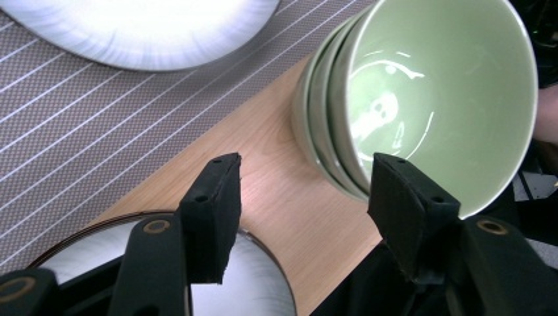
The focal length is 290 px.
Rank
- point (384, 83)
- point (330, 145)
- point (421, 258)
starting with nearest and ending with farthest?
point (421, 258) → point (330, 145) → point (384, 83)

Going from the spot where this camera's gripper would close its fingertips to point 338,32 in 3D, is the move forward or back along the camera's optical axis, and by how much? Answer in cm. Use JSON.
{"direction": "forward", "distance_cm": 3.8}

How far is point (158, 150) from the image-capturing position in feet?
0.642

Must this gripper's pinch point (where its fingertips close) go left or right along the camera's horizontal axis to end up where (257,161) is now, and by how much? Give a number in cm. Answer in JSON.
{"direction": "left", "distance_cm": 2.7}

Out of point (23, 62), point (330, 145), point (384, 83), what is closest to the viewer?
point (330, 145)

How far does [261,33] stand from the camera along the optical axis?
21.2cm

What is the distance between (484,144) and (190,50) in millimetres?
198

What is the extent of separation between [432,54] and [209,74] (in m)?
0.152

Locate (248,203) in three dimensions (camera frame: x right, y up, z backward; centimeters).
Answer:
(-2.5, -3.4, -22.2)

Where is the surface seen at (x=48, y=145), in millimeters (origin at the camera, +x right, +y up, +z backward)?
(-142, 8, -174)

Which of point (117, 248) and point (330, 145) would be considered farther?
point (117, 248)

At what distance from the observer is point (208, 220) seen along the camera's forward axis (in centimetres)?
7.3

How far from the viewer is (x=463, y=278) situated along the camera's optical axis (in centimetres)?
6.5

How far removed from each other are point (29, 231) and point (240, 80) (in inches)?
6.51

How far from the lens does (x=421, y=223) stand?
2.80 inches

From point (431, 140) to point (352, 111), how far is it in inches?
2.41

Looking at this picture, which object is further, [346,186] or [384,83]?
[384,83]

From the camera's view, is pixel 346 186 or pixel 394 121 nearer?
pixel 346 186

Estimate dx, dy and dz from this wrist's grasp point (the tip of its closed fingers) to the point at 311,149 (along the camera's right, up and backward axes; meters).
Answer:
(0.009, 0.013, -0.052)

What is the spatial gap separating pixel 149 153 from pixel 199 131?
0.120 feet

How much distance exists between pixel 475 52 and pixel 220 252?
188 millimetres

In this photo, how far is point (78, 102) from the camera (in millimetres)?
177

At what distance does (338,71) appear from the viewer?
13.4cm

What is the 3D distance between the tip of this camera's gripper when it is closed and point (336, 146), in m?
0.037

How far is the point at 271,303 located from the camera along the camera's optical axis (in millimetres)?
211

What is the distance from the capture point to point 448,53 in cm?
18.2

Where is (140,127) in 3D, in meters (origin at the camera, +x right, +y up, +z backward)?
(-0.093, 0.021, -0.190)
